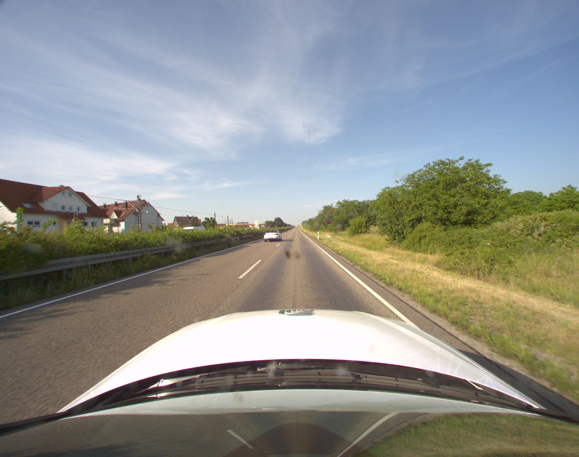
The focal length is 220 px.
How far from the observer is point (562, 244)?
13195 millimetres

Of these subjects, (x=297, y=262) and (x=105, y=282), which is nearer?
(x=105, y=282)

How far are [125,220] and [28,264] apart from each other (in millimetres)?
63524

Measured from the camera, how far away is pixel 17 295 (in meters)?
4.68

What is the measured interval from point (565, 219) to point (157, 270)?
78.6 feet

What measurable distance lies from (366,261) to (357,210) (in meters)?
61.9

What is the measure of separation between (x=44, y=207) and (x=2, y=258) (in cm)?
4684

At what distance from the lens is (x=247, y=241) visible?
25526 millimetres

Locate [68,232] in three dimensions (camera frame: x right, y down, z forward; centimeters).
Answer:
(-778, 17, 749)

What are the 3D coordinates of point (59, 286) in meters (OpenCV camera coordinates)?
(-6.23, 1.56, 5.77)

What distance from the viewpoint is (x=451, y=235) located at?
15.4 m

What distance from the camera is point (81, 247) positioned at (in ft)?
23.3

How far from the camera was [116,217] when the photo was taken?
56.7 m

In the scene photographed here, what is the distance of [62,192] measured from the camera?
38.8 m

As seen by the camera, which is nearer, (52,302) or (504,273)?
(52,302)

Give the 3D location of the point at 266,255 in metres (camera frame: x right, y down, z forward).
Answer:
(-1.54, 1.60, 12.28)

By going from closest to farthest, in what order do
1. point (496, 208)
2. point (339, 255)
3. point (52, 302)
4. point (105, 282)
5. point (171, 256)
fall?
1. point (52, 302)
2. point (105, 282)
3. point (171, 256)
4. point (339, 255)
5. point (496, 208)

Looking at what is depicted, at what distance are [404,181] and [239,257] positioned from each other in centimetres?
2888

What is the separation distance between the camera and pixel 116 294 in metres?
5.29

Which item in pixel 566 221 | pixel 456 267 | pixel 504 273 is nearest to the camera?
pixel 504 273

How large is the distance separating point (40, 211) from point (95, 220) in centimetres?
972

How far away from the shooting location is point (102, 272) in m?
6.89

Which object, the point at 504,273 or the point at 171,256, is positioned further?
the point at 171,256
